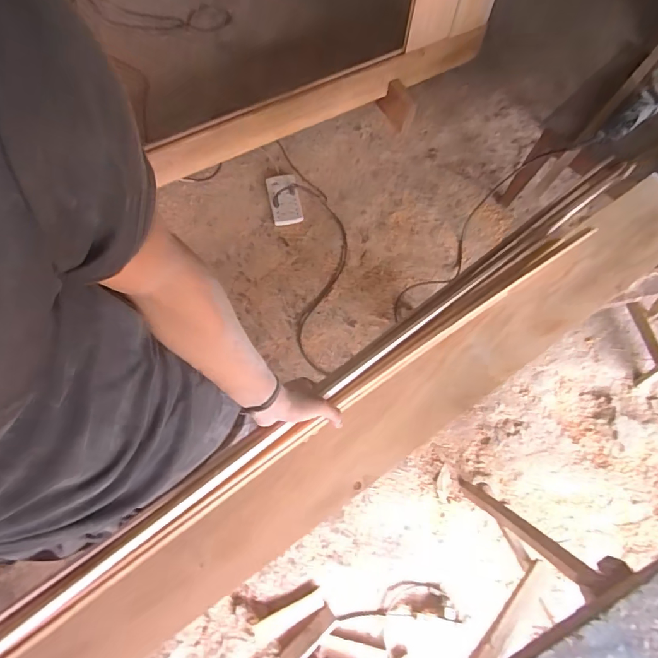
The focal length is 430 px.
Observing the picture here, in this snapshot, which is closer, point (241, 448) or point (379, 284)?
point (241, 448)

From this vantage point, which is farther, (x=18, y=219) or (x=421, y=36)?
(x=421, y=36)

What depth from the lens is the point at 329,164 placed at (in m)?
1.71

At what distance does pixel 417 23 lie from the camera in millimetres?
1628

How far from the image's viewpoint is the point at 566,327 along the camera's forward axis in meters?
0.79

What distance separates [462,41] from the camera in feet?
5.44

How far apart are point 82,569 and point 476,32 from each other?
1989mm

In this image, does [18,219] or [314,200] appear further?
[314,200]

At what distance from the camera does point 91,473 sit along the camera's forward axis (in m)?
0.37

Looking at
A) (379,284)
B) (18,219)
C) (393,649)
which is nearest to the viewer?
(18,219)

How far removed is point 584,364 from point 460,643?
94.4 cm

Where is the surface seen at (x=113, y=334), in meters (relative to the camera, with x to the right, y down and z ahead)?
(-0.180, 0.004, 0.358)

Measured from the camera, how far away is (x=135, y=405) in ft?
1.28

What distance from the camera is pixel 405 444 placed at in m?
0.71

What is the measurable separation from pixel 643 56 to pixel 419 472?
1.47m

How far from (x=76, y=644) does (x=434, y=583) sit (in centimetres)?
98.0

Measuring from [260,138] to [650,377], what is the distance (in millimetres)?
1575

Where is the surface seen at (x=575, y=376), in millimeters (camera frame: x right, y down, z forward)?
(839, 161, 1483)

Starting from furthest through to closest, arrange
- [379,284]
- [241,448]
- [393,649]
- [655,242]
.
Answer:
[379,284]
[393,649]
[655,242]
[241,448]

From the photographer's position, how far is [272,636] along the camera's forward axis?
1231mm

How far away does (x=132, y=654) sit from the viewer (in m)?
0.62

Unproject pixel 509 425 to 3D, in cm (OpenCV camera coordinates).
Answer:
(59.2, 31.5, 143.3)

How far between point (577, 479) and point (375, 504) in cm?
65.7
